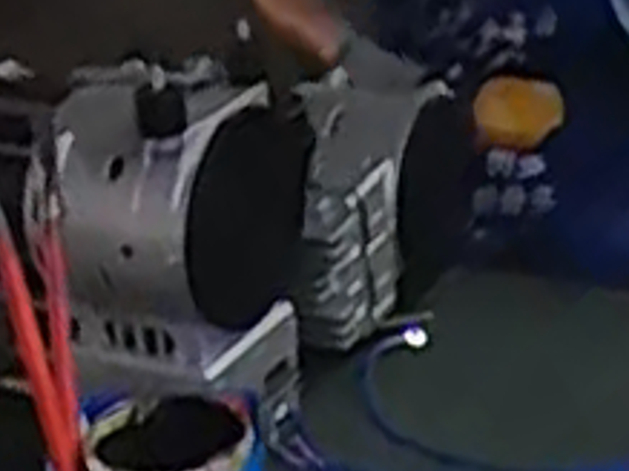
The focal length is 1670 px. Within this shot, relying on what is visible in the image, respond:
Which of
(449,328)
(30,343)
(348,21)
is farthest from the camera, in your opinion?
(348,21)

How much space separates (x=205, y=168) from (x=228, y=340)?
13.1 centimetres

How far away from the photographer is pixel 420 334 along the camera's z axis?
1119 mm

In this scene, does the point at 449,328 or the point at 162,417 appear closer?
the point at 162,417

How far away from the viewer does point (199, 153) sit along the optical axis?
2.827 feet

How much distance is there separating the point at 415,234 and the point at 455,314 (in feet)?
0.206

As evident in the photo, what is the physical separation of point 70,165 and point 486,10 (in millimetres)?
761

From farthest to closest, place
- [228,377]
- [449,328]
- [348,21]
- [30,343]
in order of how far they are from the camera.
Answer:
[348,21], [449,328], [228,377], [30,343]

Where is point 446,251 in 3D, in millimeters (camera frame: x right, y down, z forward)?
(93, 11, 1171)

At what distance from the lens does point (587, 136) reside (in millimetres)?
1575

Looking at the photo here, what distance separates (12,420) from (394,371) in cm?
25.3

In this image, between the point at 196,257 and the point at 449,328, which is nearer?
the point at 196,257

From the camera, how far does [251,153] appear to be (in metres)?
0.921

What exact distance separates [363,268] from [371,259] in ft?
0.036

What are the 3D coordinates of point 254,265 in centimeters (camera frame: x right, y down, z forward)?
(-3.4, 1.7, 95.2)

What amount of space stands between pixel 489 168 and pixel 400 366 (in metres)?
0.492

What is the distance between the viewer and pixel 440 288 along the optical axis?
1175 mm

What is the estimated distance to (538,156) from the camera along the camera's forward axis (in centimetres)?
156.2

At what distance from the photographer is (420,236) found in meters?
1.150

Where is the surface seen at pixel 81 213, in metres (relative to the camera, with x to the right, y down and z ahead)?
(-0.126, -0.012, 0.906)

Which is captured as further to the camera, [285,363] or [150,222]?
[285,363]

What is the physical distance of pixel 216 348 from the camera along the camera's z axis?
3.098 feet

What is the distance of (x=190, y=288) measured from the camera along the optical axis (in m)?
0.913
